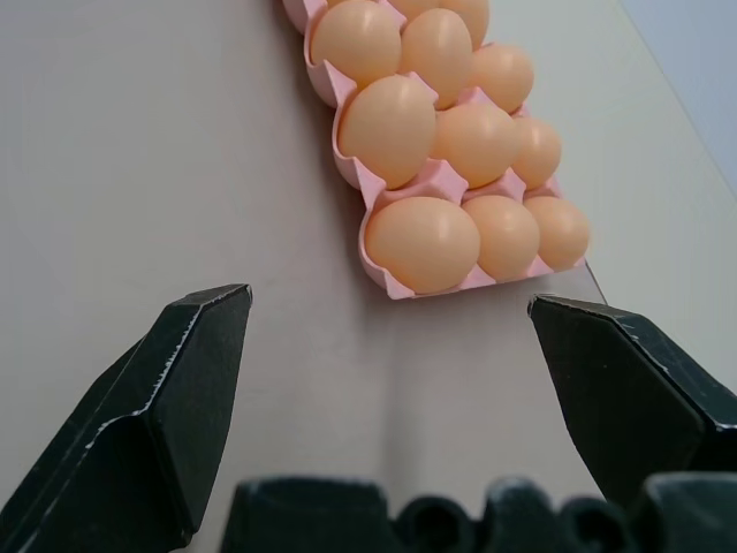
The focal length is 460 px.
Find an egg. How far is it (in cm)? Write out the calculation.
Pixel: (423, 239)
Edges: (383, 208), (467, 274)
Span in the image = sqrt((467 - 383)**2 + (274 - 208)**2) = 107 px
Real span ~ 4.2 cm
Distance = focal length * real span / span in the image = 460 * 4.2 / 107 = 18.1 cm
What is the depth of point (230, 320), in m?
0.090
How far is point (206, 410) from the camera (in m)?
0.074
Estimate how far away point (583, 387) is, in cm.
8.2
